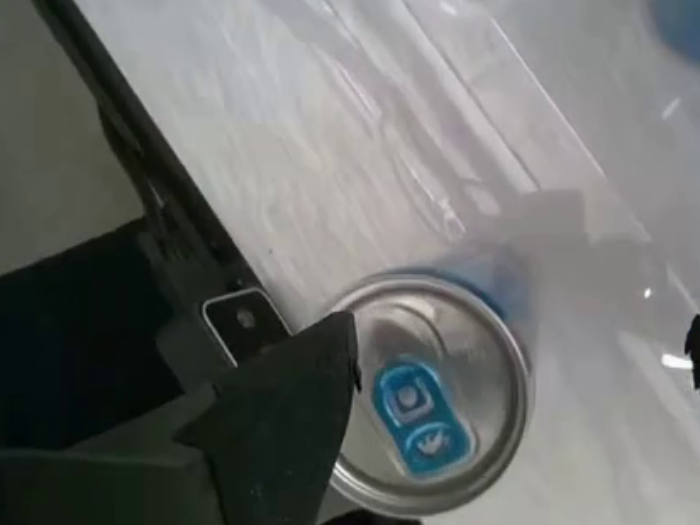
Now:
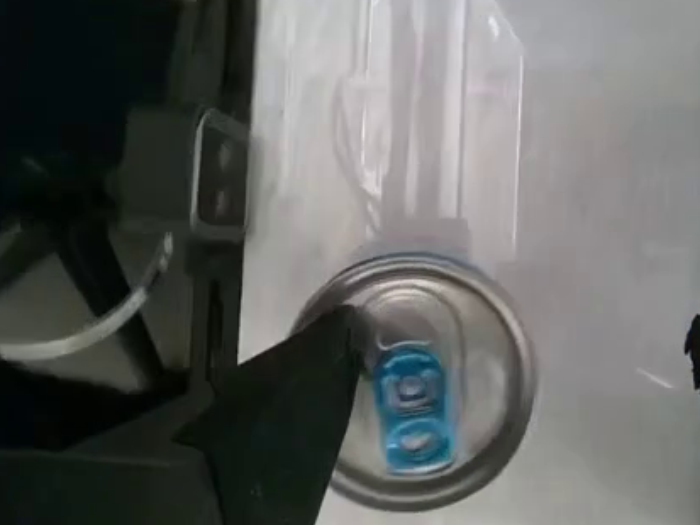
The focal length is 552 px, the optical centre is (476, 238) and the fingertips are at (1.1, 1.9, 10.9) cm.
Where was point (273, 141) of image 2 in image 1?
[278, 274]
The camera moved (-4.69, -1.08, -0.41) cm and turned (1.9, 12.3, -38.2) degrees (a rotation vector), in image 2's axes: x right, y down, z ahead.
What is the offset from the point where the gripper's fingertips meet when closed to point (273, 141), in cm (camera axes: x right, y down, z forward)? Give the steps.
In image 1: (278, 274)
Lens distortion: small
Without the rotation = (278, 274) rotated by (-1.9, -12.3, 38.2) degrees = (157, 111)
Shift in x = 157 − 273 = -116 px
Pixels from centre = 157 − 476 = -319 px
Depth = (focal length × move right − pixels from centre × move ahead) ÷ shift = (552 × (-4.69) − (-319) × (-0.41)) ÷ (-116) = (-2588.88 − 130.79) ÷ (-116) = -2719.67 ÷ (-116) = 23.4 cm
Right of the camera = (x − centre x) × depth ÷ focal length = (273 − 476) × 23.4 ÷ 552 = -8.6 cm
Down from the camera = (y − centre y) × depth ÷ focal length = (141 − 238) × 23.4 ÷ 552 = -4.1 cm
From the fingertips = (right, down, depth) − fingertips = (-8.6, -4.1, 23.4) − (1.1, 1.9, 10.9) = (-9.7, -6.0, 12.5) cm
Between the fingers? no
